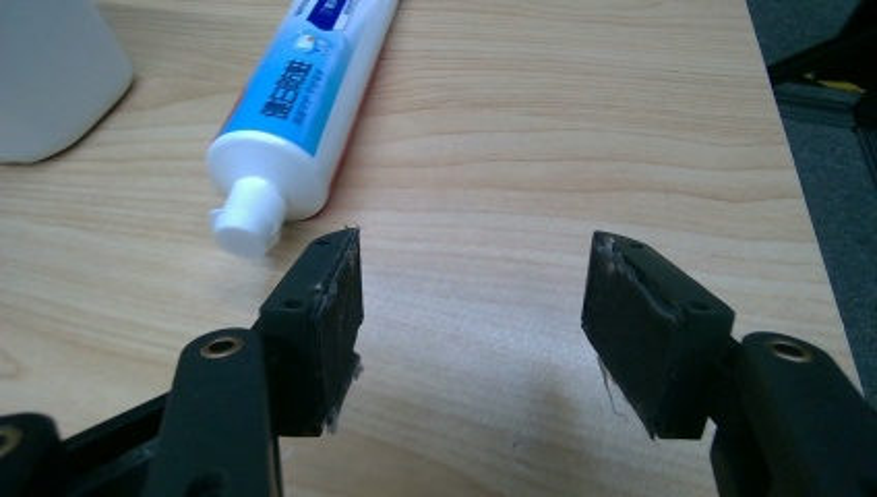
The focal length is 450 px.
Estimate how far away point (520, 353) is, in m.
0.127
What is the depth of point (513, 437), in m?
0.115
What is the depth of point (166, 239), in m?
0.155
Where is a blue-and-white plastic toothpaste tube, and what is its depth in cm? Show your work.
Position in the image: (276, 150)
Edges: (239, 99), (346, 138)
Apparent size = √((346 - 239)² + (138 - 99)²) = 114 px
Actual size ≈ 3.5 cm
Depth = focal length × actual size / apparent size = 450 × 3.5 / 114 = 13.8 cm
